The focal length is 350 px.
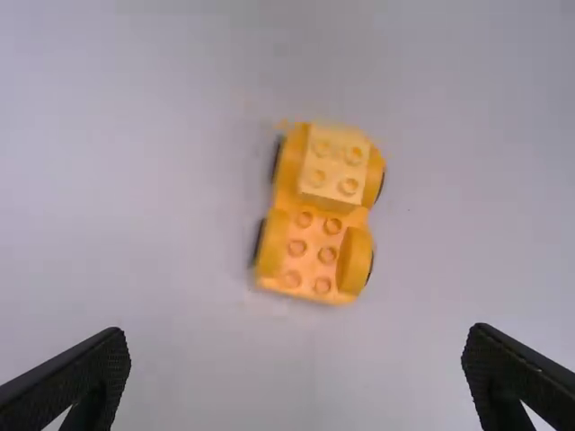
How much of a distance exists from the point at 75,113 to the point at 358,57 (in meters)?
0.182

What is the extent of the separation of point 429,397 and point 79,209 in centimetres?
22.0

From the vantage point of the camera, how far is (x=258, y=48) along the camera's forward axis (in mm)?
230

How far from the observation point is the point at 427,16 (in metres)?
0.258

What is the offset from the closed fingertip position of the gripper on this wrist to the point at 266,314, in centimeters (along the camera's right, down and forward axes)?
(-1.6, 1.8, 9.8)

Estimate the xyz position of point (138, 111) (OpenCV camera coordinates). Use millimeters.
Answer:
(-93, -64, 207)

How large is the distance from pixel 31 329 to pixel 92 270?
1.53 inches

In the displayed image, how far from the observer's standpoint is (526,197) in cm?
23.6

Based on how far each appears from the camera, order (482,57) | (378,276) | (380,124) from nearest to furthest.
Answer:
(378,276)
(380,124)
(482,57)

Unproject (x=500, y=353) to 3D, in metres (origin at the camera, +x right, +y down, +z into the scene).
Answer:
(0.046, 0.030, 0.078)

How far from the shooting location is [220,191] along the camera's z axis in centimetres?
20.4

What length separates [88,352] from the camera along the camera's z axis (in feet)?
0.253

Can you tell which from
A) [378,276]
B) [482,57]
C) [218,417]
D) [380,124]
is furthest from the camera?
[482,57]

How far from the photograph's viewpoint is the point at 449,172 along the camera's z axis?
23.1 cm

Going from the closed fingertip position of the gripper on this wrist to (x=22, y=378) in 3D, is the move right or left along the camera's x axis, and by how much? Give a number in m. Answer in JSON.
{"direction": "left", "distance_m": 0.052}

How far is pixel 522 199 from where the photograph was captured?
235mm

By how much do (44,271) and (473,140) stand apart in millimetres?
272

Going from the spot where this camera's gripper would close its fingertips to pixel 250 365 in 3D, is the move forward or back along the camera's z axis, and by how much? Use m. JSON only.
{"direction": "forward", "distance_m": 0.091}

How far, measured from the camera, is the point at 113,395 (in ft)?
0.287

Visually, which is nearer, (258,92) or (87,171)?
(87,171)

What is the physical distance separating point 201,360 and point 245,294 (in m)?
0.040

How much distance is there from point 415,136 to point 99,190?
0.197 metres

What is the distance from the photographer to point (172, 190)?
200mm

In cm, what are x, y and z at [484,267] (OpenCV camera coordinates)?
(11.9, 3.0, 21.9)

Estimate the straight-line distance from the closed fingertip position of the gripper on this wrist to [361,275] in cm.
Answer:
8.8

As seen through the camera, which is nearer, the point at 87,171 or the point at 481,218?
the point at 87,171

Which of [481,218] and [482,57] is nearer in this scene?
[481,218]
